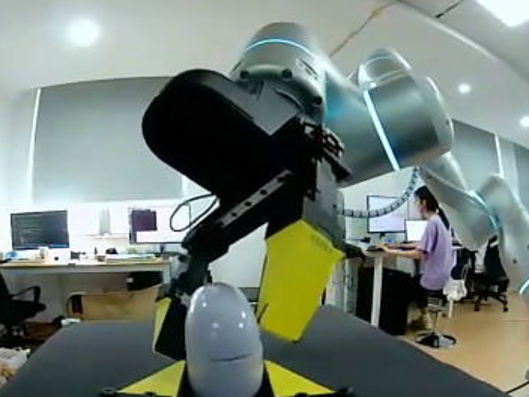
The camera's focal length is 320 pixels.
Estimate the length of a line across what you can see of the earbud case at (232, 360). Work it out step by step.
Real span ≈ 2.5 cm
Edge pixels: (185, 360), (263, 360)
Span in pixels = 263 − 185 = 78 px
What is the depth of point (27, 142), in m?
2.565
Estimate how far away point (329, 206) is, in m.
0.125
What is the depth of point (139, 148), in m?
2.686
